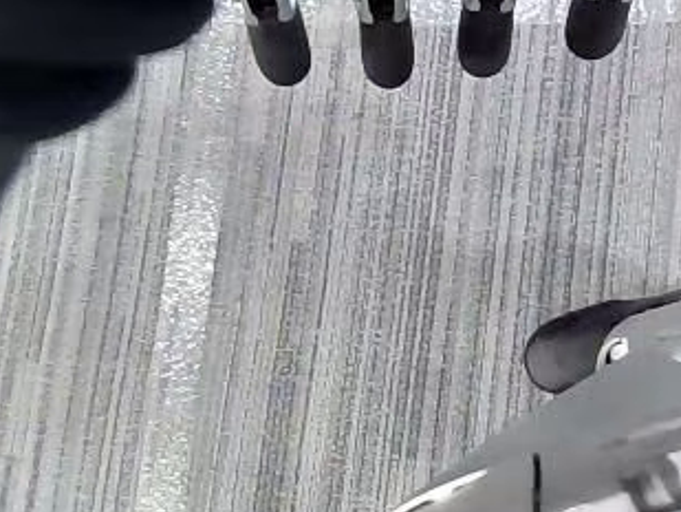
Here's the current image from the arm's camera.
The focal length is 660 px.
Question: I need the actual distance from the point at 554,89 to the point at 234,477, not the on-screen one.
Answer: approximately 0.450 meters

Question: What's the distance from my viewpoint to the point at 261,248?
Answer: approximately 0.627 meters

Question: I'd like to know the distance between the point at 261,248 and the point at 514,124.
Answer: approximately 0.257 meters

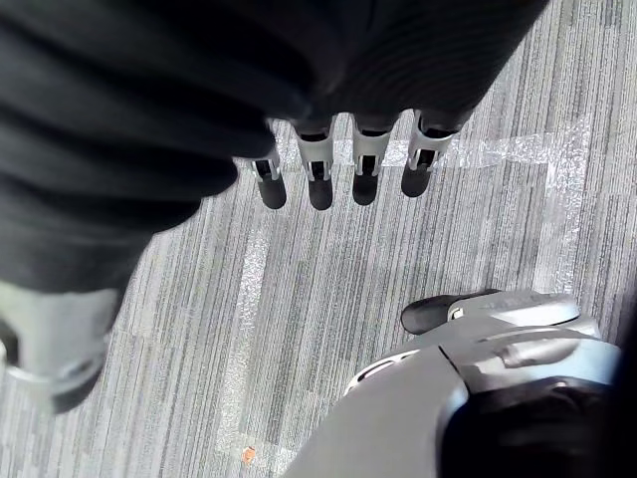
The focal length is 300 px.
Question: I need the actual distance from the point at 618,375 to the point at 604,242, not the on-screen one.
Answer: approximately 0.502 meters

Question: What's the distance from my viewpoint to the point at 437,24?
Answer: approximately 0.061 meters

Question: I'd like to know the distance between the point at 433,427 and the point at 609,210.
Answer: approximately 0.607 meters

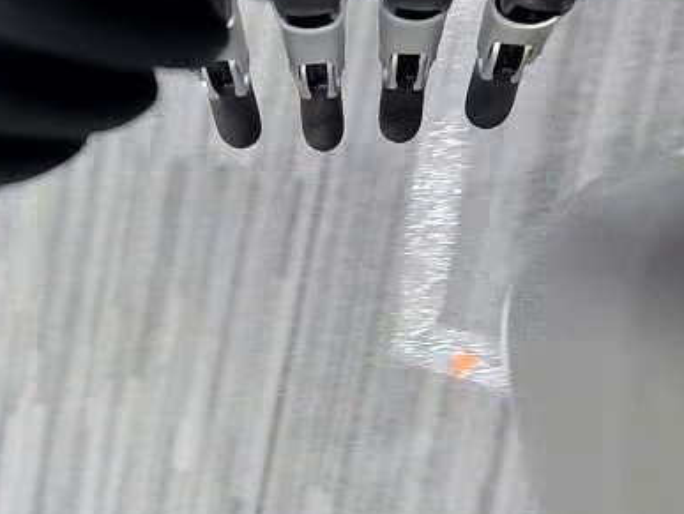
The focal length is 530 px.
Question: I need the actual distance from the point at 456,89 to the point at 403,271, not the on-screen one.
Answer: approximately 0.207 meters

Question: What's the distance from my viewpoint to the point at 280,513?
Answer: approximately 0.690 meters

Question: I'd like to know the distance between the point at 20,302 and the point at 580,112.
Answer: approximately 0.843 meters

